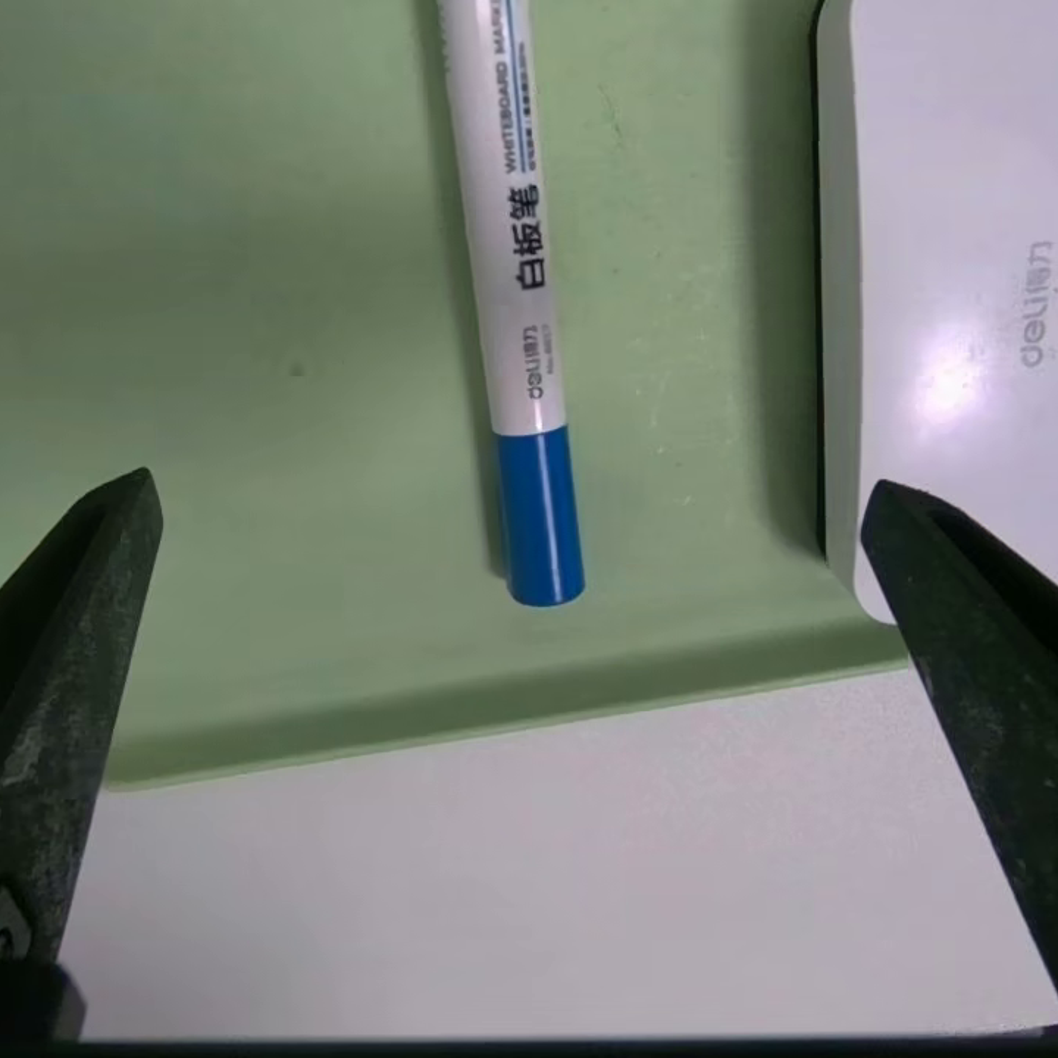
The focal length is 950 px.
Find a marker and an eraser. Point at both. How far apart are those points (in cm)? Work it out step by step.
Marker: at (522, 293), depth ≈ 17.9 cm
Eraser: at (998, 266), depth ≈ 16.6 cm
Difference in the image plane ≈ 8.3 cm
Depth difference = 17.9 − 16.6 = 1.3 cm
Total distance = √(difference in the image plane² + depth difference²) = √(8.3² + 1.3²) = 8.4 cm
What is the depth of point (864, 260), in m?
0.166
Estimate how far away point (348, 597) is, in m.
0.215
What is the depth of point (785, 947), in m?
0.261
